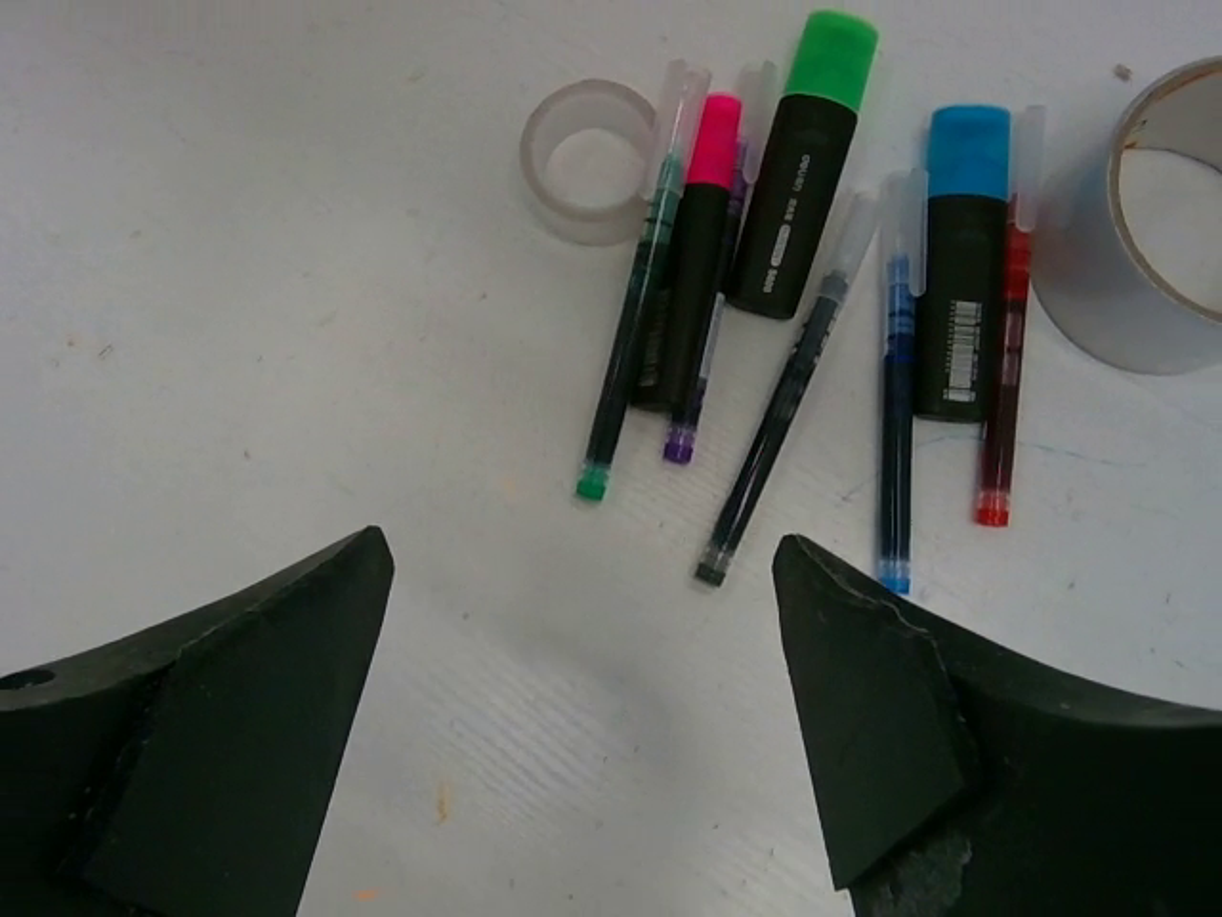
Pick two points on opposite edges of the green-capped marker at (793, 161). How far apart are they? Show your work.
True size ~ 2.5 cm
Edges: (766, 153), (839, 175)
Apparent size = sqrt((839 - 766)**2 + (175 - 153)**2) = 76 px
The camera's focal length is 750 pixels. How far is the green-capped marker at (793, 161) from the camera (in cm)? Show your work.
Depth = focal length * true size / apparent size = 750 * 2.5 / 76 = 24.7 cm
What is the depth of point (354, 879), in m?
0.241
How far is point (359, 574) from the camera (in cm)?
13.2
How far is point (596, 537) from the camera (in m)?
0.251
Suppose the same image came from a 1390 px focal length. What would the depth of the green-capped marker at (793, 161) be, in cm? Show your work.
Depth = focal length * true size / apparent size = 1390 * 2.5 / 76 = 45.7 cm
